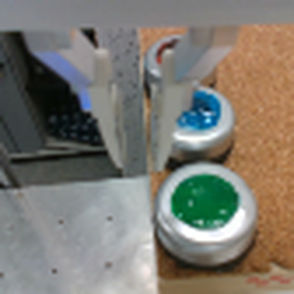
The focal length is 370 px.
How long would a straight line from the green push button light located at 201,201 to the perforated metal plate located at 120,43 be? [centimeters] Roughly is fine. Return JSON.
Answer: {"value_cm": 93}
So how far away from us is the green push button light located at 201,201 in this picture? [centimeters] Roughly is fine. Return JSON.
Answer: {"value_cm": 23}
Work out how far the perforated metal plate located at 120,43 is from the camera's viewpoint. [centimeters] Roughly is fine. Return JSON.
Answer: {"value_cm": 109}
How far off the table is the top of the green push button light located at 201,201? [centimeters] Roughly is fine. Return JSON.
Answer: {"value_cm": 4}
